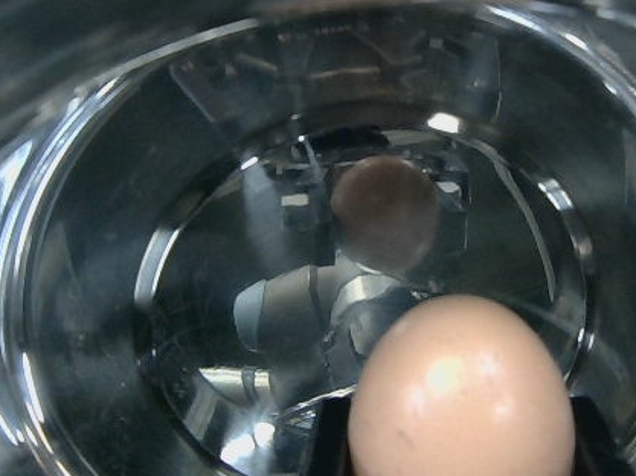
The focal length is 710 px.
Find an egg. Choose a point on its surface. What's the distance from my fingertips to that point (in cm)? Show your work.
Where the fingertips would meet: at (453, 438), depth ≈ 16.0 cm
Egg: at (461, 426), depth ≈ 12.2 cm
Ahead = object depth − fingertip depth = 12.2 − 16.0 = -3.8 cm
Right of the fingertips ≈ -0.2 cm
Down from the fingertips ≈ -1.6 cm
Total distance = √(ahead² + right² + down²) = √((-3.8)² + (-0.2)² + (-1.6)²) = 4.1 cm
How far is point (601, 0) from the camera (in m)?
0.10
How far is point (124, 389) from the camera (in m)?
0.20
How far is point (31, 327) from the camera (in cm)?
18.3
